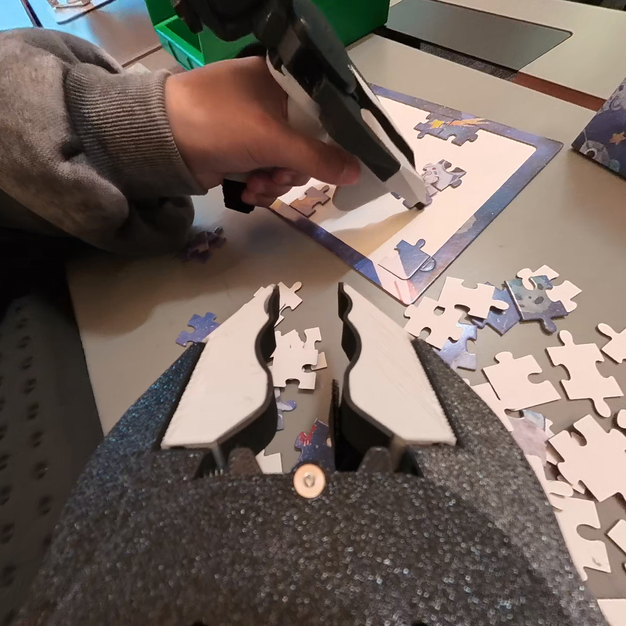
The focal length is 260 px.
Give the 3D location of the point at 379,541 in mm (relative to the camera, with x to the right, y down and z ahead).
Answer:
(11, 38, 44)

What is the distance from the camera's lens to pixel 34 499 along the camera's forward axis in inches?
6.15

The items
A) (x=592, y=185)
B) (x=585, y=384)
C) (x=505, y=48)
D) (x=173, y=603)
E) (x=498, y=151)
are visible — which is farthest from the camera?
(x=505, y=48)

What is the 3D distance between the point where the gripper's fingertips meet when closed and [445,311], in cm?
10.2

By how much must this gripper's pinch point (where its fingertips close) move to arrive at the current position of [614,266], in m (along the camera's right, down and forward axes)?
(0.208, -0.017, 0.029)

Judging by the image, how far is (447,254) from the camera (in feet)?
0.677

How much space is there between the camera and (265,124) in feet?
0.522

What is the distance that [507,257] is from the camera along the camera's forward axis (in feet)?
0.647

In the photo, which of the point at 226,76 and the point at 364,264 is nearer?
the point at 226,76

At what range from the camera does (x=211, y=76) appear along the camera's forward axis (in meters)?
0.157

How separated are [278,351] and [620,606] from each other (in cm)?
20.3

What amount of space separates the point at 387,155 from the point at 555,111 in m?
0.231

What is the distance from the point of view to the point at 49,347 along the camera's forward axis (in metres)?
0.208

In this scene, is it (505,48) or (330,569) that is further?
(505,48)

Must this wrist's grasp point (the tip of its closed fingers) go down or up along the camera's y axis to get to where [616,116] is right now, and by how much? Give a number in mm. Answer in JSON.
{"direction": "up", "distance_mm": 134}

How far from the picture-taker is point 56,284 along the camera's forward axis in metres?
0.252

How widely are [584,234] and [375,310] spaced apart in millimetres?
202

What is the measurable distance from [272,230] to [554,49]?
15.04 inches

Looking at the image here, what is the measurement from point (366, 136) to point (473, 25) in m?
0.383

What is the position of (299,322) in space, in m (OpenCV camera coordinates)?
(-0.011, 0.007, 0.202)

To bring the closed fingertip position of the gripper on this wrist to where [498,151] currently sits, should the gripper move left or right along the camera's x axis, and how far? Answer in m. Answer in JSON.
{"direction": "right", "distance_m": 0.173}

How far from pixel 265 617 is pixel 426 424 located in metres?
0.048

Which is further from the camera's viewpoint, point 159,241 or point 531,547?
point 159,241

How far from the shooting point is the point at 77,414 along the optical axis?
7.28 inches

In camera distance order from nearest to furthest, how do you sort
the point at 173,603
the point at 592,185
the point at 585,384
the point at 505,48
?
1. the point at 173,603
2. the point at 585,384
3. the point at 592,185
4. the point at 505,48

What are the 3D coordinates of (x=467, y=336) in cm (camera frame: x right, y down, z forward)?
(10.4, 1.6, 17.6)

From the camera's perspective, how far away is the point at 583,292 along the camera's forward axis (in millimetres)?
177
